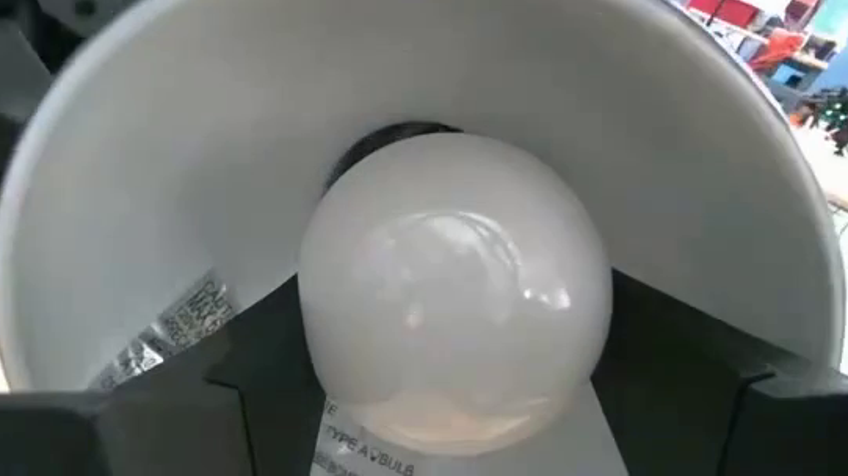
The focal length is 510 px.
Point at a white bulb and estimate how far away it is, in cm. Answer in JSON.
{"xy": [455, 270], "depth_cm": 7.5}
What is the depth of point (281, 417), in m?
0.07
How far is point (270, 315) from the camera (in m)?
0.08
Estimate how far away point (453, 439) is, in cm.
7.8
